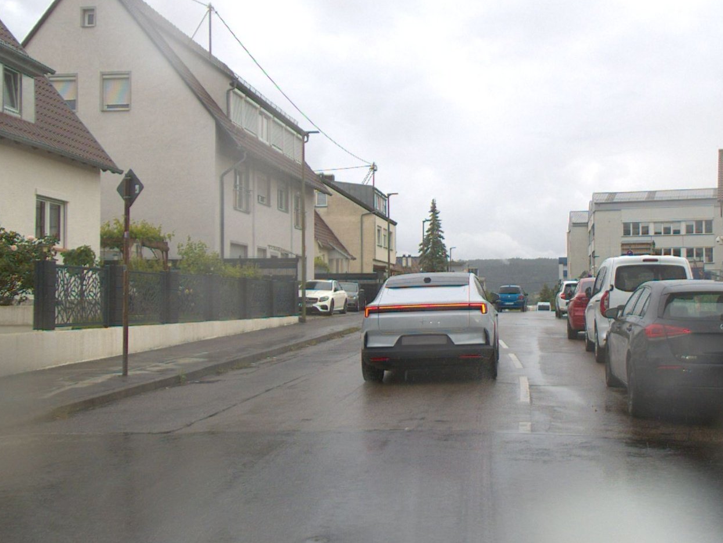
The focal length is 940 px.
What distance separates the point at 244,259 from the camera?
3264cm

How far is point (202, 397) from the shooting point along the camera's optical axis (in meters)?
12.7

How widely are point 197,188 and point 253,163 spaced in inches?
188

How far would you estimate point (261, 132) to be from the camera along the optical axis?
40.8 meters

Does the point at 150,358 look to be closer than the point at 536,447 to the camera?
No

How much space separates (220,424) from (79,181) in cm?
1679

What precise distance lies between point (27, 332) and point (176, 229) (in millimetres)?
18566

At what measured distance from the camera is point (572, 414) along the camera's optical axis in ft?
33.4

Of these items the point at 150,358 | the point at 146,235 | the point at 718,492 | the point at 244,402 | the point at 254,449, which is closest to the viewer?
the point at 254,449

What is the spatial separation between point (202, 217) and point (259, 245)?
5453 millimetres

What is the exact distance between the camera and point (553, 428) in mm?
9180

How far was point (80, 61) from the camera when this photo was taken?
3568cm

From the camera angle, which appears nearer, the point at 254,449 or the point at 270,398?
the point at 254,449

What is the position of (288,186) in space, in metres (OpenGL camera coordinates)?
(-3.45, 3.85, -44.88)

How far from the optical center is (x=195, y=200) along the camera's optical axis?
34.8 metres

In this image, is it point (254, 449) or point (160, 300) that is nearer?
point (254, 449)

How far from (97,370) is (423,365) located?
278 inches

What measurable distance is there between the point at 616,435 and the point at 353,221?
6057cm

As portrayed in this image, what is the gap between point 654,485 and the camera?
9382mm

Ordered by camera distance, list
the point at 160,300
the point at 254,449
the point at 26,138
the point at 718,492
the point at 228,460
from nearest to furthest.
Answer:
1. the point at 228,460
2. the point at 254,449
3. the point at 718,492
4. the point at 26,138
5. the point at 160,300

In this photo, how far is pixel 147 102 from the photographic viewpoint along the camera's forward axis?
116 ft

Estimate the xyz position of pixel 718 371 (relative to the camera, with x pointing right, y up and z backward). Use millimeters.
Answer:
(3624, -972, -9292)

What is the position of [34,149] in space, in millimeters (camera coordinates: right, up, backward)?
(-7847, 2796, -23222)
